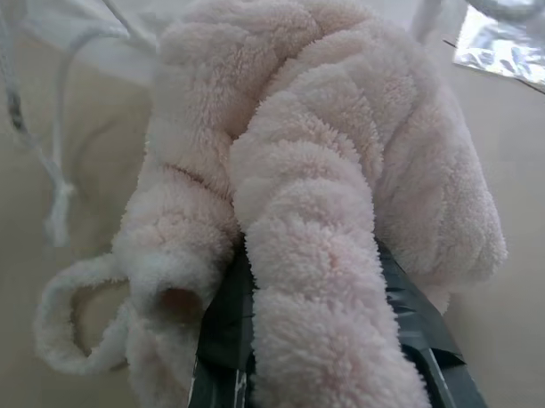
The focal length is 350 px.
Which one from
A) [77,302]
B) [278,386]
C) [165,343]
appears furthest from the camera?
[77,302]

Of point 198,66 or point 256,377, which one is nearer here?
point 256,377

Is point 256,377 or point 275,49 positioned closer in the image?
point 256,377

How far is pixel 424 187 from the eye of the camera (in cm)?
8.5

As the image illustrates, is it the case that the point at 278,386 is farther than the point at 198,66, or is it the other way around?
the point at 198,66

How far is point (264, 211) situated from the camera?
2.49 inches

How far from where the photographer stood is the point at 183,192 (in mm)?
78

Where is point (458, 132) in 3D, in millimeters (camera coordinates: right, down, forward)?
(43, -17, 81)

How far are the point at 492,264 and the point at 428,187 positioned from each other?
1.03 inches

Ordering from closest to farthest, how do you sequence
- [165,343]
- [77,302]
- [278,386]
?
[278,386] → [165,343] → [77,302]

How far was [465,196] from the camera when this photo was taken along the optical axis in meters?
0.083

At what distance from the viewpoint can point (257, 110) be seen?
0.259 feet

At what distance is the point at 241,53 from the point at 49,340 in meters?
0.097

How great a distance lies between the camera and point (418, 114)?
0.081 m

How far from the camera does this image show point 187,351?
0.240 feet

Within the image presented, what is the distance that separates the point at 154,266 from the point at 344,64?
0.185ft

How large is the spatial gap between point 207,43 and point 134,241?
48 millimetres

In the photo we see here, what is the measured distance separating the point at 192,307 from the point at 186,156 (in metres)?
0.034

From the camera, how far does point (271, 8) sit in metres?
0.078

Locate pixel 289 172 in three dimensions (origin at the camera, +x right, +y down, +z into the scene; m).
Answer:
(0.003, -0.006, 0.064)

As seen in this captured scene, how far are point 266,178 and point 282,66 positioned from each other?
0.032 m

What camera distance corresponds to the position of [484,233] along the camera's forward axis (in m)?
0.085

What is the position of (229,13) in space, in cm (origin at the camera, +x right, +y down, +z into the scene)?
(-1.0, -4.4, 8.0)
